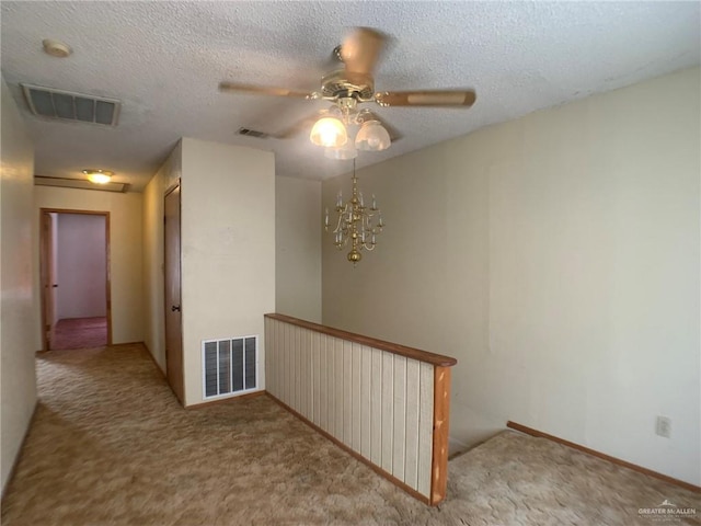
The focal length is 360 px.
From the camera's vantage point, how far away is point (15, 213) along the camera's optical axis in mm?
2518

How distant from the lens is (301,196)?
17.4 ft

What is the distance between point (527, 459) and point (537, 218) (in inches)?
67.7

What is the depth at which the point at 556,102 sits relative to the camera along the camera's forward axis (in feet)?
8.48

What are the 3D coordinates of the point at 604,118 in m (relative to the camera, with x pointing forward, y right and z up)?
(2.43, 1.70, 0.96)

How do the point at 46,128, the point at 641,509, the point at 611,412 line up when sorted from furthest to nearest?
1. the point at 46,128
2. the point at 611,412
3. the point at 641,509

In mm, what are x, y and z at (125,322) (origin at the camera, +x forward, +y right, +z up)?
(5883, -3645, -967)

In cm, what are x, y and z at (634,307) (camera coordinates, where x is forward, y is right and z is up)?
(230, 180, -28)

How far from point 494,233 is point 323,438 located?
2.16 m

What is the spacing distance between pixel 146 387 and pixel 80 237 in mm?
6128

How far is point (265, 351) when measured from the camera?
12.4 feet

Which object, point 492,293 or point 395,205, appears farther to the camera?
point 395,205

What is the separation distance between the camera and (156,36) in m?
1.82

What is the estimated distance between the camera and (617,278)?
7.77ft

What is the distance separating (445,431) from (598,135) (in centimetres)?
218

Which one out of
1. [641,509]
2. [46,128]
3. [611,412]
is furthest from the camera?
[46,128]

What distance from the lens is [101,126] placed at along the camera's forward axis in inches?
119

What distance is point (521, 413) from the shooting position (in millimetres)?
2877

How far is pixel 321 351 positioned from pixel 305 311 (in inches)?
96.6

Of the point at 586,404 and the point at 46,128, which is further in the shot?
the point at 46,128

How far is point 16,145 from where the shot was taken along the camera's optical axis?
2.62 metres

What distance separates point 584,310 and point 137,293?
6.20 m

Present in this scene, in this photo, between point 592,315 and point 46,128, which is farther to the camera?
point 46,128
